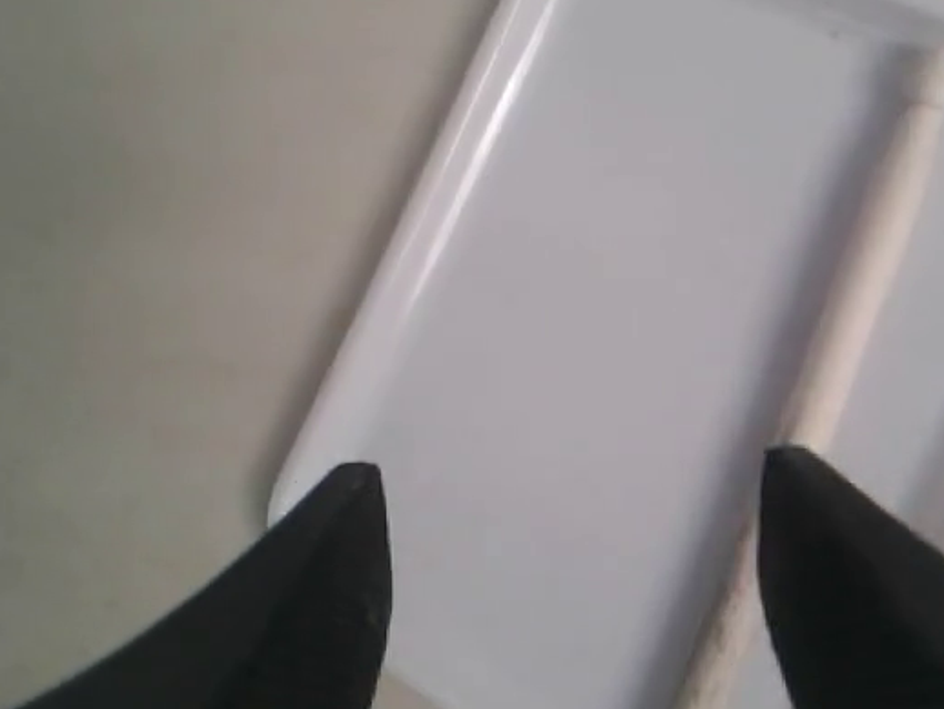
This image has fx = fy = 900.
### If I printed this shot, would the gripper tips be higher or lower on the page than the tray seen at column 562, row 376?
Lower.

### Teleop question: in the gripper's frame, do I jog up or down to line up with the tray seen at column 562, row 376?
Down.

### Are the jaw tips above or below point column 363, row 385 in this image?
Below.

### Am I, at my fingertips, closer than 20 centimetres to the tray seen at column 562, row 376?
Yep.

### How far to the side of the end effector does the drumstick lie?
Right by 9.2 centimetres.

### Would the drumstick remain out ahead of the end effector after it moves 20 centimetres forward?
Nope.

